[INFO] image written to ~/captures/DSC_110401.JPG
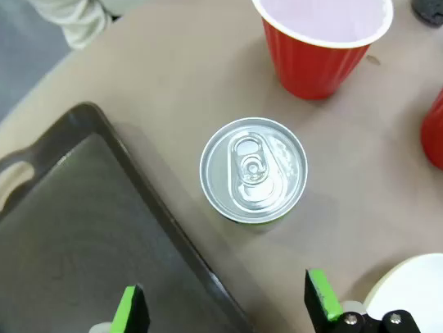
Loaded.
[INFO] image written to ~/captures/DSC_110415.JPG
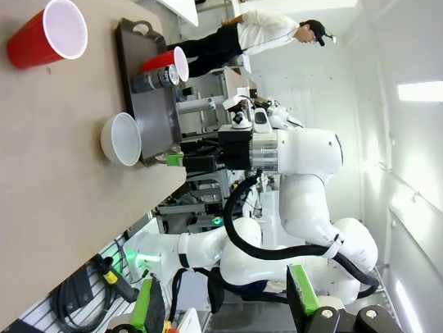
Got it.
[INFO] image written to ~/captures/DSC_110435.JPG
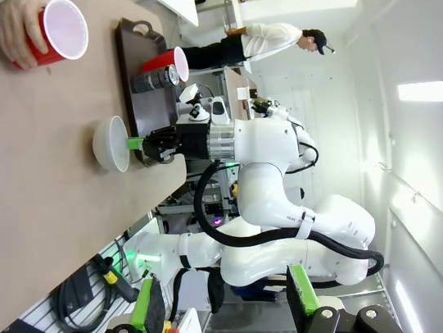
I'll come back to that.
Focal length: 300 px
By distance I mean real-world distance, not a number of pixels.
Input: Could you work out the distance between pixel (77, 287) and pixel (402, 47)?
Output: approx. 344.6 cm
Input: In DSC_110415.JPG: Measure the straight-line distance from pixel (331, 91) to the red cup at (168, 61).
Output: approx. 402.6 cm
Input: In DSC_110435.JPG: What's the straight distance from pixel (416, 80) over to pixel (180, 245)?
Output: approx. 288.8 cm
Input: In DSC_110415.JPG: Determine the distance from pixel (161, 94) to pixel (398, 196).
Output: approx. 327.1 cm
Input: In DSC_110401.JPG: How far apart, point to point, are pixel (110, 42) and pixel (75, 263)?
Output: approx. 23.1 cm
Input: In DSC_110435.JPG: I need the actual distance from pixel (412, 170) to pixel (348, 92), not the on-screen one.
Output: approx. 184.1 cm
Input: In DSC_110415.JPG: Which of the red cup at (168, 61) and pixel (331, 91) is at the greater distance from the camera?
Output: pixel (331, 91)
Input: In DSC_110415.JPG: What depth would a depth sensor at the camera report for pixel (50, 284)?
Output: approx. 43.8 cm
